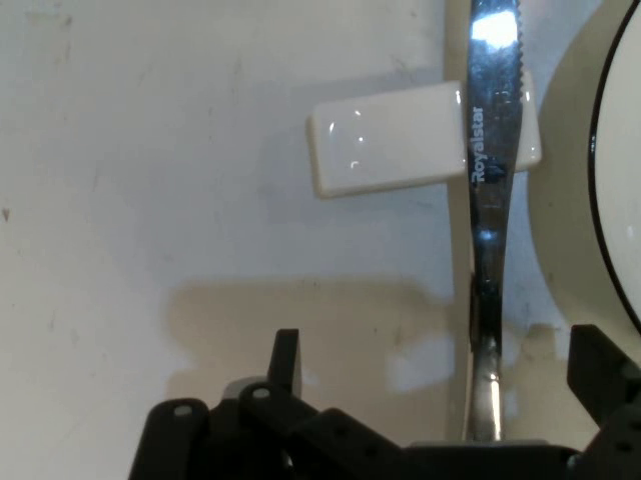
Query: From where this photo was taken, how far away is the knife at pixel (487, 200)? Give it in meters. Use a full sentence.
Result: The knife at pixel (487, 200) is at a depth of 0.208 meters.
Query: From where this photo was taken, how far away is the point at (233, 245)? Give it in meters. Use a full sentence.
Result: The point at (233, 245) is at a depth of 0.230 meters.
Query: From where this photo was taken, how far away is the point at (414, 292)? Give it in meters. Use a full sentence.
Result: The point at (414, 292) is at a depth of 0.222 meters.
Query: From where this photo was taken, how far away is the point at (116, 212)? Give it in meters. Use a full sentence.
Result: The point at (116, 212) is at a depth of 0.235 meters.
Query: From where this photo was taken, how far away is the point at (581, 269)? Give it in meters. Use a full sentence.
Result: The point at (581, 269) is at a depth of 0.215 meters.
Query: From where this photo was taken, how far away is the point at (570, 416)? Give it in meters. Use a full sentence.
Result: The point at (570, 416) is at a depth of 0.217 meters.
